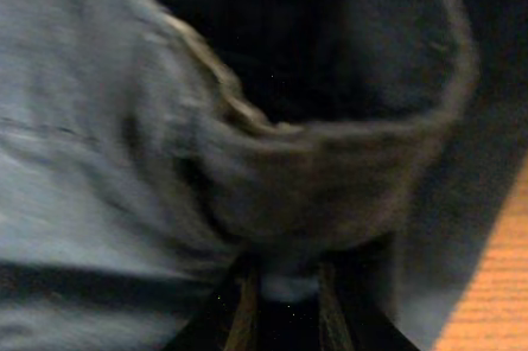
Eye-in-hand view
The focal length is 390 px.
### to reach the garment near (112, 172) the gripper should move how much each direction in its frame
left: 1.9 inches, then up: 0.7 inches, then forward: 0.9 inches

